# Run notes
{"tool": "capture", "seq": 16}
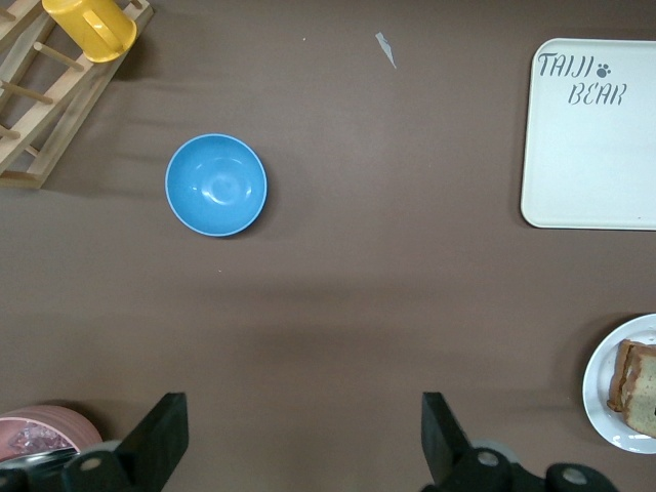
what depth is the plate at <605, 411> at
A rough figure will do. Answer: From the lens, the plate at <605, 411> is about 24 inches away.
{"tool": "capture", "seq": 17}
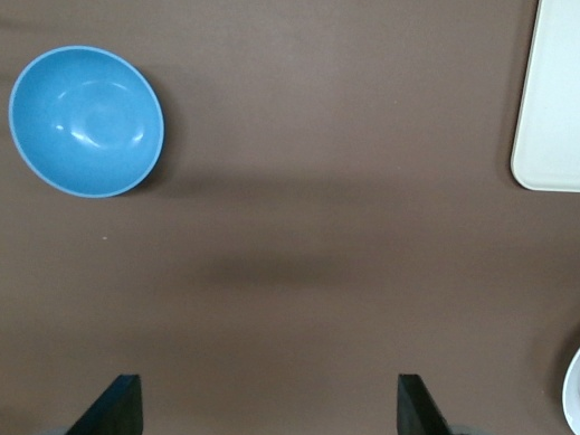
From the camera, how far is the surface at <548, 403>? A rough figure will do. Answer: Relative to the camera, the surface at <548, 403> sits at a depth of 22 inches.
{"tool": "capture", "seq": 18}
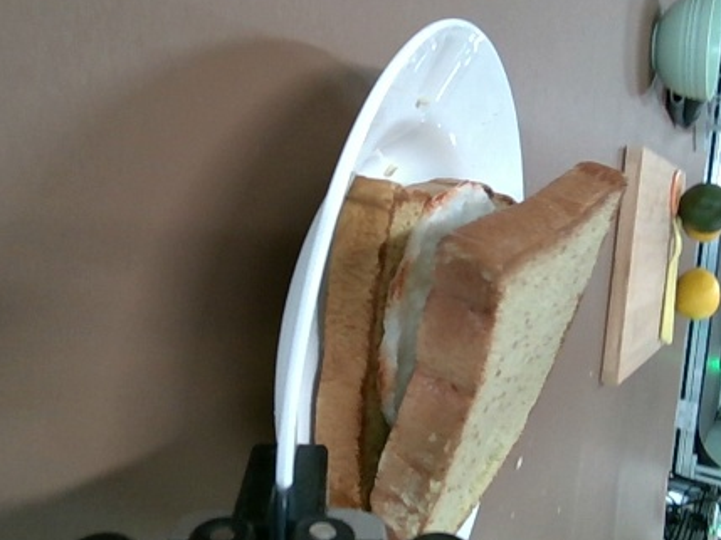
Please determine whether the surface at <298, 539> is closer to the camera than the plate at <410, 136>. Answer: yes
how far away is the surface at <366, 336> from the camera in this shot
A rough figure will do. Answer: The surface at <366, 336> sits 7 inches from the camera.
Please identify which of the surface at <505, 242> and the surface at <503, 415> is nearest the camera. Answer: Of the surface at <505, 242> and the surface at <503, 415>, nearest the camera position is the surface at <505, 242>.
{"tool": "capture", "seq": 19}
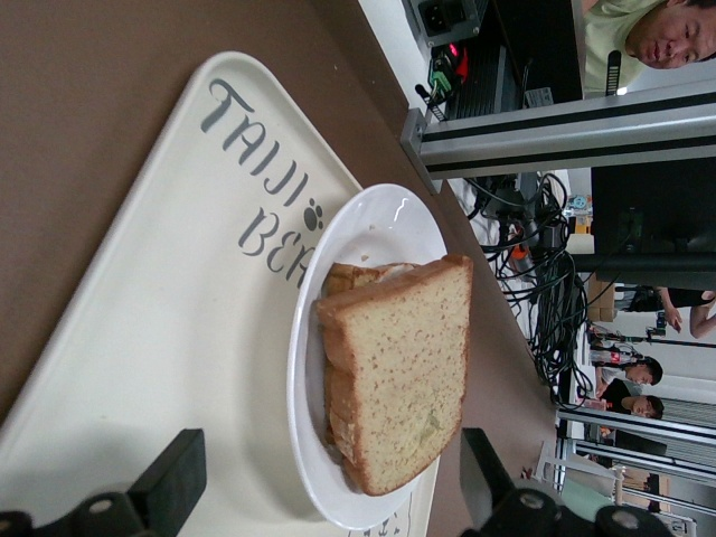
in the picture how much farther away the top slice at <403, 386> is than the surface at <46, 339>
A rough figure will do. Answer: How much farther the top slice at <403, 386> is than the surface at <46, 339> from the camera: 5 inches.
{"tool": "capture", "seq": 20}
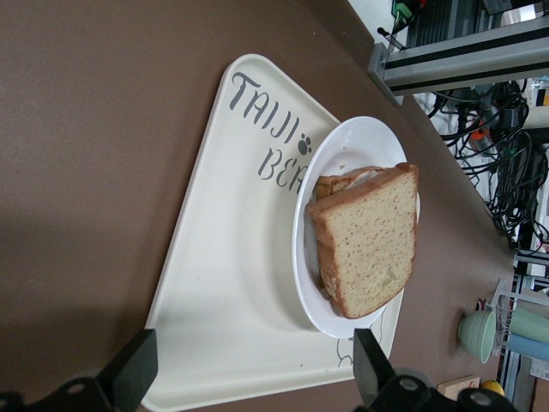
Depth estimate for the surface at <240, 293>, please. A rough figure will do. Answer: The z-distance from the camera to the surface at <240, 293> is 11 inches.
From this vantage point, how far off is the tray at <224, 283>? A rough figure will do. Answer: The tray at <224, 283> appears at a camera distance of 10 inches.
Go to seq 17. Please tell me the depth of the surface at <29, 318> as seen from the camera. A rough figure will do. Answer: The z-distance from the camera to the surface at <29, 318> is 19 inches.
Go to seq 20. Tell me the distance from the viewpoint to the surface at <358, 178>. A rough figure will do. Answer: The surface at <358, 178> sits 12 inches from the camera.
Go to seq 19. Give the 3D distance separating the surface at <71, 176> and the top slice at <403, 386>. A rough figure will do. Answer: The surface at <71, 176> and the top slice at <403, 386> are 8 inches apart.
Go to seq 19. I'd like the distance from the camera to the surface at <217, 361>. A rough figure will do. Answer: The camera sees the surface at <217, 361> at a depth of 8 inches.
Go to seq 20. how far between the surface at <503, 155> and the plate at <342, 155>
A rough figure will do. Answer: In the real scene, the surface at <503, 155> and the plate at <342, 155> are separated by 27 inches, point to point.
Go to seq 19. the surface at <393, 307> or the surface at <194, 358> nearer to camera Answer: The nearer to the camera, of the surface at <393, 307> and the surface at <194, 358>, is the surface at <194, 358>.
